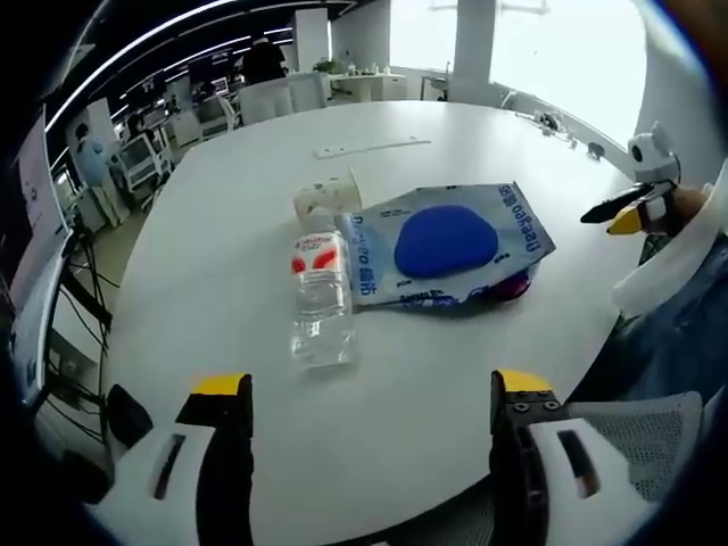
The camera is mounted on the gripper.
How much farther the surface at [493, 102] is than the surface at [328, 472] from the camera: 118.3cm.
The distance from the camera to the white table @ [455, 148] is 52.9cm.
Between the surface at [400, 399] and the surface at [193, 181], the one closer to the camera is the surface at [400, 399].
Looking at the surface at [313, 127] and the surface at [433, 361], the one further back is the surface at [313, 127].
In camera coordinates, the surface at [272, 358] has a depth of 20.2cm.
Measured in 3D, the distance from the surface at [493, 102] to the white table @ [455, 148] is 143.8cm.
